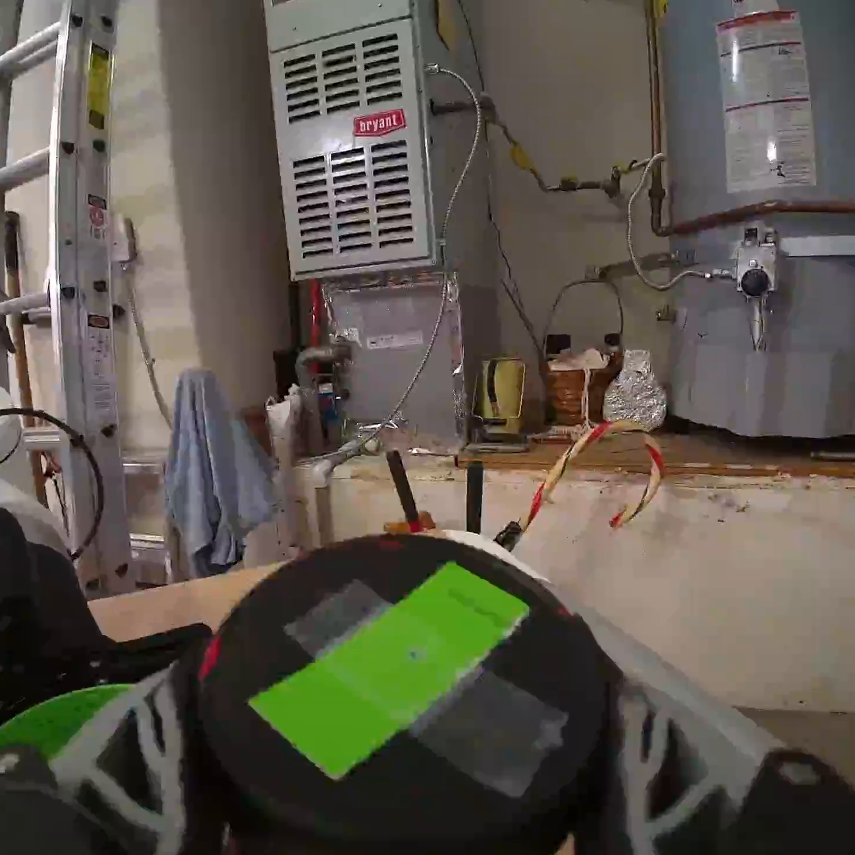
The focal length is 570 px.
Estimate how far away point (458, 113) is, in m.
1.190
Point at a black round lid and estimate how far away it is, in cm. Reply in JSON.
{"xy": [437, 810], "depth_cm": 7.3}
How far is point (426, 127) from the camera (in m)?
1.115
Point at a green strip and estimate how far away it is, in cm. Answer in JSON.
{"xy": [343, 706], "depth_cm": 8.8}
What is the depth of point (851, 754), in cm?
109.8
